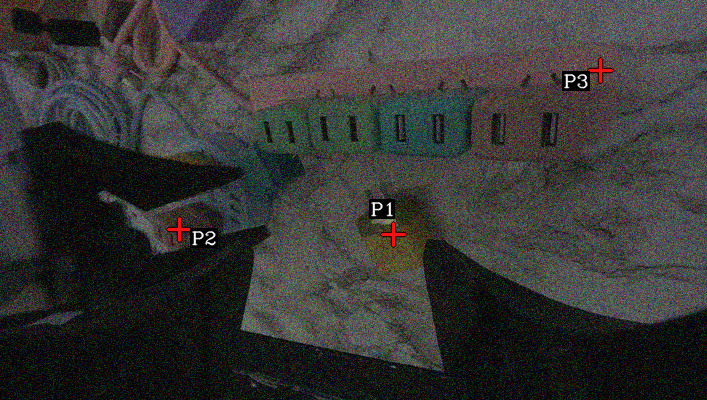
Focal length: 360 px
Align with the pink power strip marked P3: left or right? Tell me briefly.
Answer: right
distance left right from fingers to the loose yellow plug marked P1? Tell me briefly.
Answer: For the loose yellow plug marked P1: 33 mm right.
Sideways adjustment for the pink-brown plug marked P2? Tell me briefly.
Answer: 147 mm left to line up with the pink-brown plug marked P2.
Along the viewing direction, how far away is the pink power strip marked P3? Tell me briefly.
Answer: 154 mm or so.
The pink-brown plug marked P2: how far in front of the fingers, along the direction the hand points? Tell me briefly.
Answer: The pink-brown plug marked P2 is 105 mm ahead.
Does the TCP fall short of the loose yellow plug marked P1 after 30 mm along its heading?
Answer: Yep.
